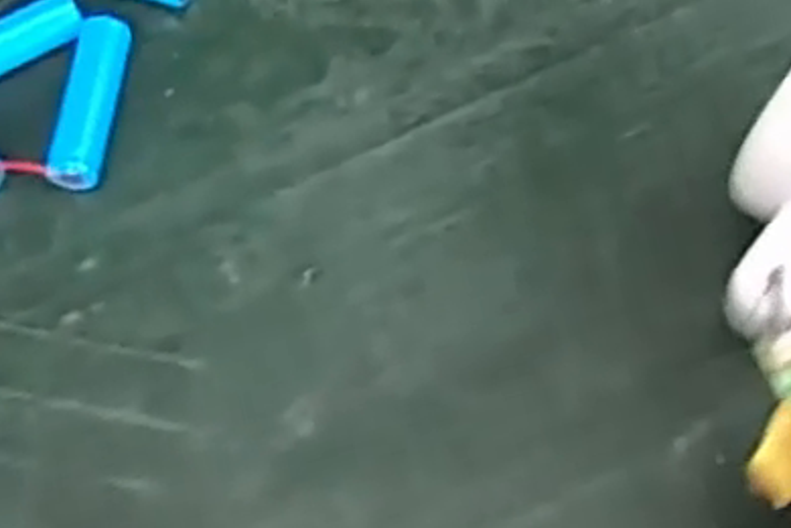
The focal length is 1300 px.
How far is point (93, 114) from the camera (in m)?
0.363
